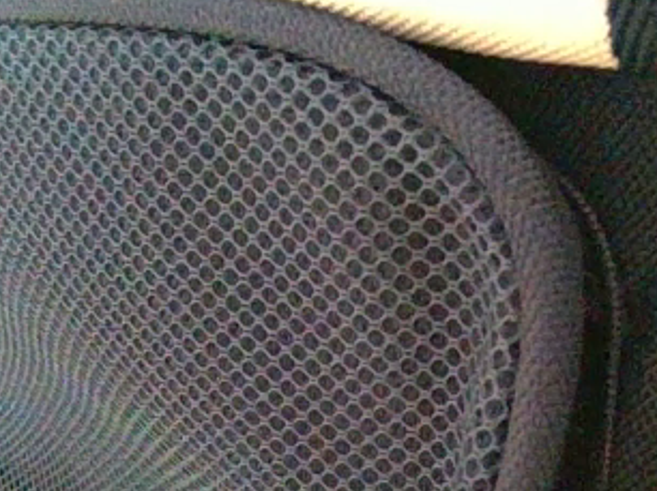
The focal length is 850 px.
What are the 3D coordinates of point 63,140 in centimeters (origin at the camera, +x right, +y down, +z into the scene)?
(-2.8, -1.1, 9.8)

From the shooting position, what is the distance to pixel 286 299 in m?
0.09

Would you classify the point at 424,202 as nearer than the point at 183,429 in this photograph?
Yes

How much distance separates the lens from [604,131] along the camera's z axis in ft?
0.25

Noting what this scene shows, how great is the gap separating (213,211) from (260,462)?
2.9cm

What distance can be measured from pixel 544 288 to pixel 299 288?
0.03 meters

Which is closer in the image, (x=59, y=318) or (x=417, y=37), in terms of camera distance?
(x=417, y=37)

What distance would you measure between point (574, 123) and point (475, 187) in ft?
0.04

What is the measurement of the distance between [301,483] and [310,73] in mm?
43

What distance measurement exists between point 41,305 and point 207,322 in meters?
0.03

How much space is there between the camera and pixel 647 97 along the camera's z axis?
7.3cm

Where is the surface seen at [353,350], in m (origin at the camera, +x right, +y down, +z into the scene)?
(0.002, 0.010, 0.084)

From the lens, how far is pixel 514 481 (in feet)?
0.23

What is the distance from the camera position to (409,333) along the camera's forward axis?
80 millimetres

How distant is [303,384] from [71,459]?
0.05 metres

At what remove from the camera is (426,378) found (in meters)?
0.08

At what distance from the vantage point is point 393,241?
0.254 ft

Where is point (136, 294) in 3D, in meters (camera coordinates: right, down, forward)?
(-0.021, 0.006, 0.099)

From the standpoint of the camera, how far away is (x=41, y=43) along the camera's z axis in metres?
0.10

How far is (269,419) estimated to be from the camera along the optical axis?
0.303 feet
